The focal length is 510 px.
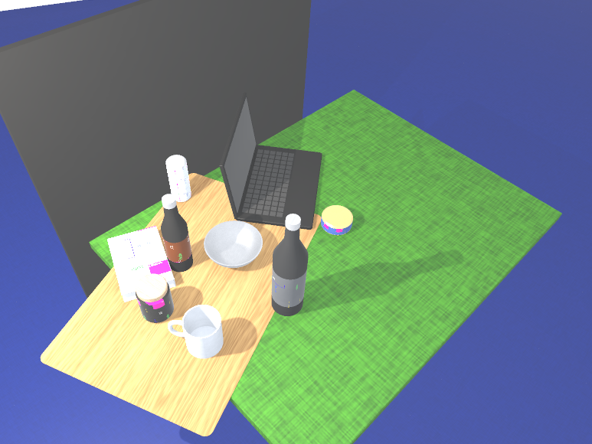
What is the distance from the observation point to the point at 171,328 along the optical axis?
111.1cm

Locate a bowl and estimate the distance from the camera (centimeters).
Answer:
(233, 243), 132.9 centimeters

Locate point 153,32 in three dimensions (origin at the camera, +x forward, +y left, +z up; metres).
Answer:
(1.391, 0.386, 0.514)

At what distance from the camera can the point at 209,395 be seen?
1.066 metres

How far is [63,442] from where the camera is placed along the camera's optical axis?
1697 millimetres

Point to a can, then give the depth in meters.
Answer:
[178, 177], 1.348 meters

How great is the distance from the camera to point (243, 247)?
4.340 feet

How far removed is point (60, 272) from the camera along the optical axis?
2139mm

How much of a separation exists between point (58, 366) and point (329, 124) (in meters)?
1.064

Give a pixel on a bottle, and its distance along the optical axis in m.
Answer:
[289,270], 1.063 m

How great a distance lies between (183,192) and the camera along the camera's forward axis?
4.567 ft

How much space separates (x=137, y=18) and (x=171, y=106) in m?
0.311

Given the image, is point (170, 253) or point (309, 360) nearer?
point (309, 360)

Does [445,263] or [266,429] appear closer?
[266,429]

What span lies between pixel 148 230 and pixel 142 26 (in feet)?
1.779

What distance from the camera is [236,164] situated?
1.356 metres

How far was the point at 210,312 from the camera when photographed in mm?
1120

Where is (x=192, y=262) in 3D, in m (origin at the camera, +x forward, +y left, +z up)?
(1.283, 0.259, -0.103)

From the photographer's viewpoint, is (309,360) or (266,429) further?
(309,360)

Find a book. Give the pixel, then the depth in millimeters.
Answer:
(139,259), 1247 millimeters

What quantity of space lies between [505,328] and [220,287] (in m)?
1.352
